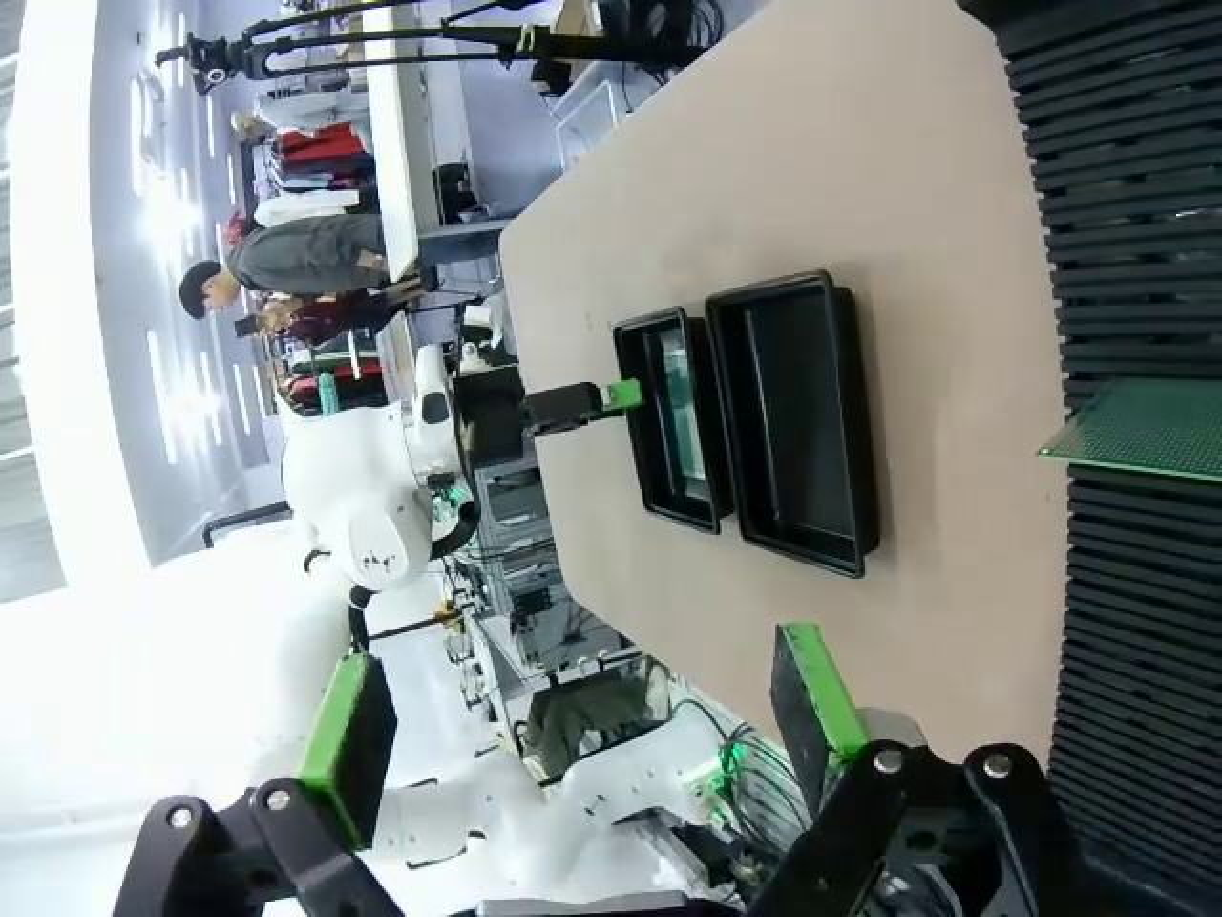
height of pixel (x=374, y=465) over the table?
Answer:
27.3 centimeters
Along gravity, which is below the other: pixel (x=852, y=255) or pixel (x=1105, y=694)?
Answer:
pixel (x=852, y=255)
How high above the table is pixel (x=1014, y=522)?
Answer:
0.0 centimeters
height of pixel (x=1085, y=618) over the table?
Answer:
2.0 centimeters
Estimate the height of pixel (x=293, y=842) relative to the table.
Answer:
32.7 centimeters
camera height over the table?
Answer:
30.4 centimeters
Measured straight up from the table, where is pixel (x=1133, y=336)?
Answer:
2.0 centimeters
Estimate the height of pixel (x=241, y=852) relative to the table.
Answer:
33.7 centimeters
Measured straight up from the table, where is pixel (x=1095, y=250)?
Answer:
2.0 centimeters
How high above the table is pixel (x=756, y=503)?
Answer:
1.8 centimeters
